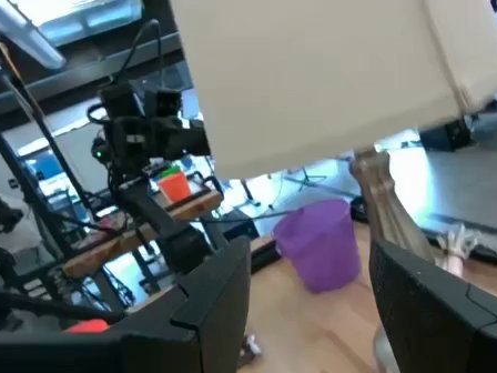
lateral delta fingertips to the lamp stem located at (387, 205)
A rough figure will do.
Right by 0.08m.
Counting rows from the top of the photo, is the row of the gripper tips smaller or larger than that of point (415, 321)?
Smaller.
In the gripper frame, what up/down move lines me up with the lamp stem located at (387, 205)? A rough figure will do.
Down by 0.07m.
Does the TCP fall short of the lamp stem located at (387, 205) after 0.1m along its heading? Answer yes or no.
Yes.
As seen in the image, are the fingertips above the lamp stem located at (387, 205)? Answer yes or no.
No.
